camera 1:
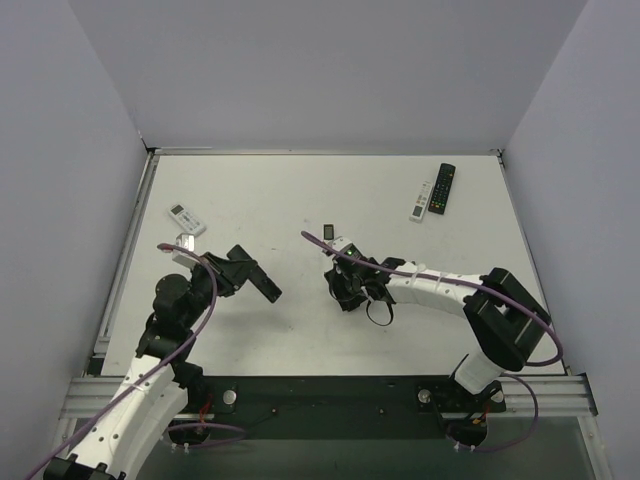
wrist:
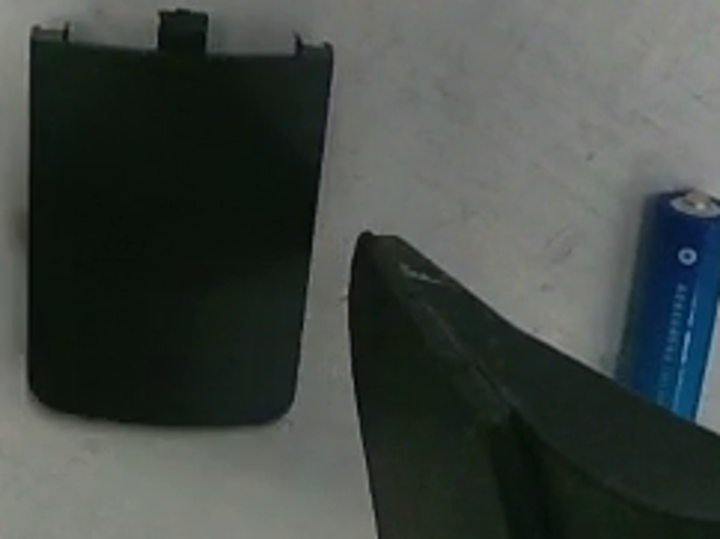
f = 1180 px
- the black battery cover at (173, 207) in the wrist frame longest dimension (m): 0.057
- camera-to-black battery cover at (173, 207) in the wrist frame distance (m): 0.136
